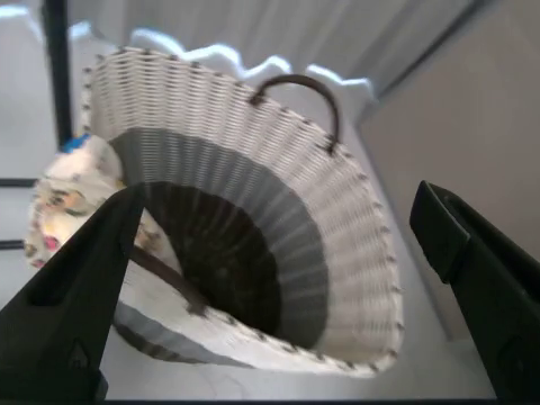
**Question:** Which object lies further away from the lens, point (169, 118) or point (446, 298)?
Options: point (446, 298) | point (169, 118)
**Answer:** point (446, 298)

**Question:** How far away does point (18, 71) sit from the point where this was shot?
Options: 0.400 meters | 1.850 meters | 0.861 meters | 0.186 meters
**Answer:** 0.861 meters

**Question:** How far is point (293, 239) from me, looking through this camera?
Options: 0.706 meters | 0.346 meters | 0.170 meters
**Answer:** 0.706 meters

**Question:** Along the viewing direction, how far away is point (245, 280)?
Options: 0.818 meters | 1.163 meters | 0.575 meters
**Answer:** 0.818 meters

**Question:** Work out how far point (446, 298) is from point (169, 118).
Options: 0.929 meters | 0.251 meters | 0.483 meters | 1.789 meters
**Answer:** 0.929 meters

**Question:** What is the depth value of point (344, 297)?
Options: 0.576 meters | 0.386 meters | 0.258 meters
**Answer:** 0.576 meters

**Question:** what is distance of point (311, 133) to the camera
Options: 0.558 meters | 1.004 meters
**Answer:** 0.558 meters

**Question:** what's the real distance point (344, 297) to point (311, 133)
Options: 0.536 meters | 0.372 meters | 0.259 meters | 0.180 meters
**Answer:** 0.259 meters

